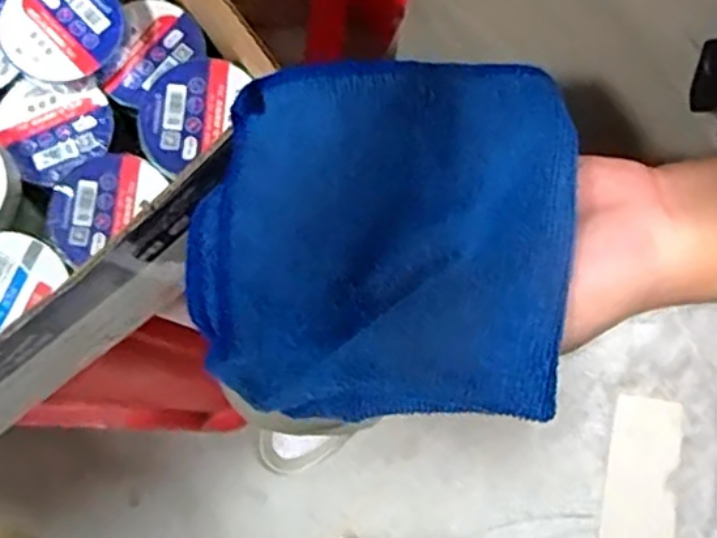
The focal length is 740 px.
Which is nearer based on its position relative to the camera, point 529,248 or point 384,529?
point 529,248

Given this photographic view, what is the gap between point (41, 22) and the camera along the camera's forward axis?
0.416m

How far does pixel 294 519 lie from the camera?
2.936ft

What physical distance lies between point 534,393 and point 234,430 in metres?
0.731

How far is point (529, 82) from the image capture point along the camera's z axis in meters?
0.285

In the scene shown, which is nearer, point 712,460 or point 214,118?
point 214,118

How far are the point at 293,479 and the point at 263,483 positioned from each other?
0.122 feet

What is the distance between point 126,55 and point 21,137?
0.075 meters

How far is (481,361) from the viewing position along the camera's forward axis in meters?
0.243

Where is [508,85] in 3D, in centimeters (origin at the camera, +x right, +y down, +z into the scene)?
(5.9, -7.2, 28.6)

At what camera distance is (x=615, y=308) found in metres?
0.260

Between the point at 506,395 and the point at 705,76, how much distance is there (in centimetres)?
16.1

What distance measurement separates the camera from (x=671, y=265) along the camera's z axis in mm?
259

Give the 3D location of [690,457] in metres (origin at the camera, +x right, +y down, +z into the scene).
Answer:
(0.408, 0.231, 0.901)

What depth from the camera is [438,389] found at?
246 millimetres

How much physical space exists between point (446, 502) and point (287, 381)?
695mm

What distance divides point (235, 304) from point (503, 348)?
0.092 meters

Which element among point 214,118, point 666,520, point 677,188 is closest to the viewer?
point 677,188

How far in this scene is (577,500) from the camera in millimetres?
909

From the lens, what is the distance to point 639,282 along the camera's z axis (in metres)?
0.258

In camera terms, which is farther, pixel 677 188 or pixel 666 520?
pixel 666 520

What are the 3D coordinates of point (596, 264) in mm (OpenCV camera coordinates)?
(82, -2, 253)

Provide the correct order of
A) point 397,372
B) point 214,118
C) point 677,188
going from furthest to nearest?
point 214,118 → point 677,188 → point 397,372
